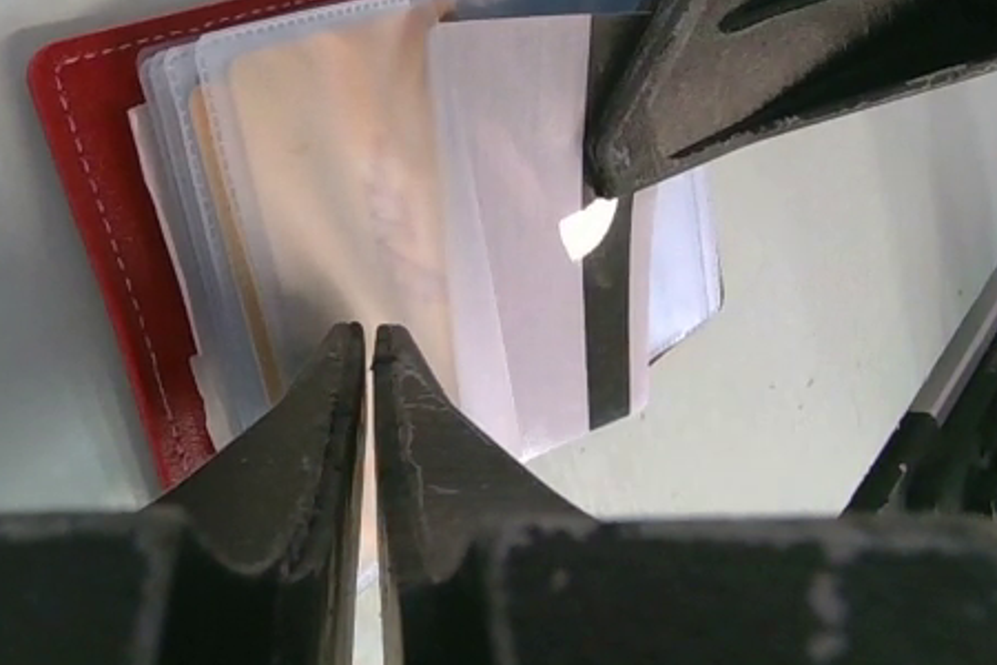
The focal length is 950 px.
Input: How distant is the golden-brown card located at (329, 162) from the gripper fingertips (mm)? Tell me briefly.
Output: About 29 millimetres from the golden-brown card located at (329, 162).
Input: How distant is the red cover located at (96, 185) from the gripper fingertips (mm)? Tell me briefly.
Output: About 47 millimetres from the red cover located at (96, 185).
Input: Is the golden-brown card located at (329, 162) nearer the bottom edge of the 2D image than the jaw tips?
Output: No.
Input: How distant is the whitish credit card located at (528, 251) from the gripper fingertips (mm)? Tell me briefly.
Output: About 46 millimetres from the whitish credit card located at (528, 251).
